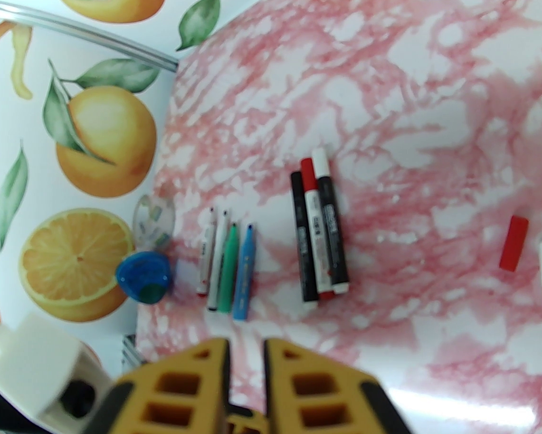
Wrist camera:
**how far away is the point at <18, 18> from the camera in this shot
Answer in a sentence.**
The distance between the camera and the point at <18, 18> comes out to 43.7 cm.

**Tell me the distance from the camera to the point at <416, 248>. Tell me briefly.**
The point at <416, 248> is at a depth of 23.8 cm.

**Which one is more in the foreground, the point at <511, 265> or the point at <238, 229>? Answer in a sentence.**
In the comparison between the point at <511, 265> and the point at <238, 229>, the closer to the camera is the point at <511, 265>.

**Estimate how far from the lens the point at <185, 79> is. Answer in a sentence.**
Looking through the camera, the point at <185, 79> is about 64.9 cm away.

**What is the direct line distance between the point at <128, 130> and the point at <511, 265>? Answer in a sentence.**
distance from the point at <128, 130> to the point at <511, 265> is roughly 78.1 cm

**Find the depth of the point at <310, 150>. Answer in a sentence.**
The distance from the camera to the point at <310, 150> is 34.3 cm.

